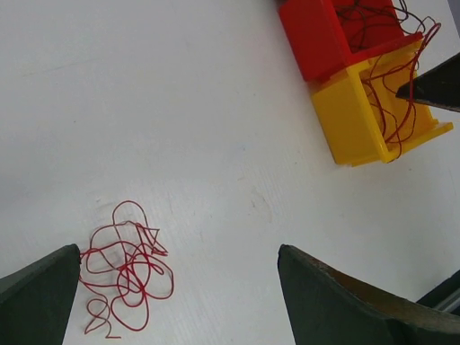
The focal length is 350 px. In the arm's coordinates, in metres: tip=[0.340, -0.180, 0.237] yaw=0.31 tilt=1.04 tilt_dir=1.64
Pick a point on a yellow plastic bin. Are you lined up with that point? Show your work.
Yellow plastic bin: pixel (352, 125)
Spot straight below the gripper: (99, 250)
Gap right in the picture ≈ 0.287 m
Gap up in the picture ≈ 0.149 m
Picture right, in the arm's axes = (cos(yaw), sin(yaw)) = (cos(0.31), sin(0.31)) = (0.952, 0.305)
Picture up, in the arm's axes = (-sin(yaw), cos(yaw)) = (-0.305, 0.952)
Move = gap right · picture right + gap up · picture up = 0.287 · (0.952, 0.305) + 0.149 · (-0.305, 0.952) = (0.228, 0.229) m
Goal = tip + move = (0.340, -0.180) + (0.228, 0.229) = (0.568, 0.049) m
Length of the move = √(0.228² + 0.229²) = 0.323 m
Lined up (within 0.02 m)? 0.323 ≥ 0.02, so no
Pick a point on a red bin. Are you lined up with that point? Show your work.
Red bin: pixel (330, 40)
Spot straight below the gripper: (99, 250)
Gap right in the picture ≈ 0.242 m
Gap up in the picture ≈ 0.238 m
Picture right, in the arm's axes = (cos(yaw), sin(yaw)) = (cos(0.31), sin(0.31)) = (0.952, 0.305)
Picture up, in the arm's axes = (-sin(yaw), cos(yaw)) = (-0.305, 0.952)
Move = gap right · picture right + gap up · picture up = 0.242 · (0.952, 0.305) + 0.238 · (-0.305, 0.952) = (0.158, 0.300) m
Goal = tip + move = (0.340, -0.180) + (0.158, 0.300) = (0.498, 0.120) m
Length of the move = √(0.158² + 0.300²) = 0.339 m
Lined up (within 0.02 m)? 0.339 ≥ 0.02, so no
